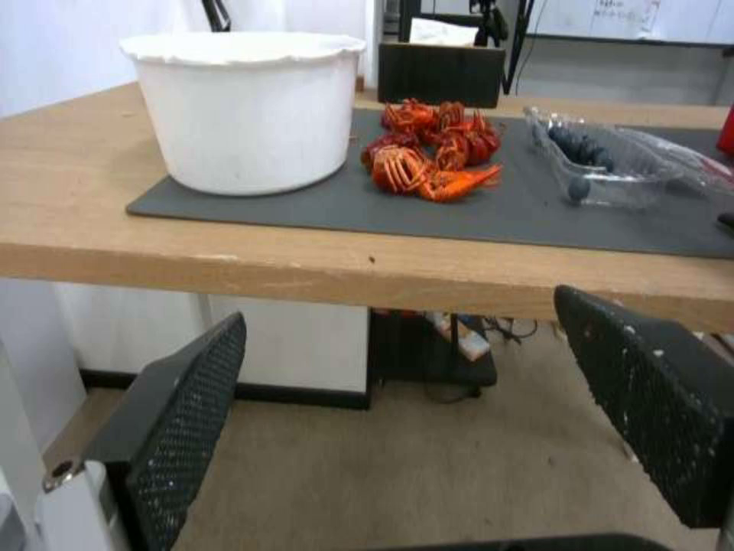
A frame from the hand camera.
[request] Point to the bowl.
[reply] (245, 115)
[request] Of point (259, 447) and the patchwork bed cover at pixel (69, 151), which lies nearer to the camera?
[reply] not in the image
[request] Please determine how far apart point (280, 180) and the counter at pixel (76, 175) are. I need it in m.
[reply] ~0.230 m
